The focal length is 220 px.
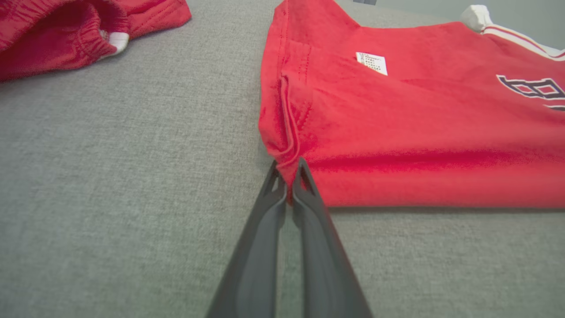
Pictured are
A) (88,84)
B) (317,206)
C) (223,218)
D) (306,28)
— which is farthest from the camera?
(306,28)

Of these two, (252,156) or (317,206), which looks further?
(252,156)

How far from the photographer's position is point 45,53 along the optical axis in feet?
0.436

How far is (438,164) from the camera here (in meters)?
0.127

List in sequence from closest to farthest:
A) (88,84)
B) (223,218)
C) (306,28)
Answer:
1. (223,218)
2. (88,84)
3. (306,28)

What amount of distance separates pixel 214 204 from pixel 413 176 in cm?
10.8

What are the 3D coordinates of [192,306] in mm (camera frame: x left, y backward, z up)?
(36, -84, -62)

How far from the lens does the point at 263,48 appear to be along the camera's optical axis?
180 millimetres

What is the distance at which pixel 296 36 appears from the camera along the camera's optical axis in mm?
189

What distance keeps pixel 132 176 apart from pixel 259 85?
96 mm

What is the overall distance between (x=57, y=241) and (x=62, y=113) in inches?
3.11

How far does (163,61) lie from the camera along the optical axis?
15.8cm

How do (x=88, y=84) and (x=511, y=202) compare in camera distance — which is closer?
(x=511, y=202)

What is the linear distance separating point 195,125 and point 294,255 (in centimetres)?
9.0

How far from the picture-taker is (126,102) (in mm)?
133

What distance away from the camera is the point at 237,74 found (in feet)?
0.515

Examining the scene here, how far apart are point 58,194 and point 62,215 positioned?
0.012m

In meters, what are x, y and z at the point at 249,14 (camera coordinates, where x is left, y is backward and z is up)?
(0.034, -0.217, 0.140)

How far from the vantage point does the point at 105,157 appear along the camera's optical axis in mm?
111

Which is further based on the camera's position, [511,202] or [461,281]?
[511,202]

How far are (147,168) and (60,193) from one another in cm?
4.1

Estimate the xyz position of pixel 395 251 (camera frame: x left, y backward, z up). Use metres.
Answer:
(-0.054, -0.102, -0.047)

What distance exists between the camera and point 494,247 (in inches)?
4.21
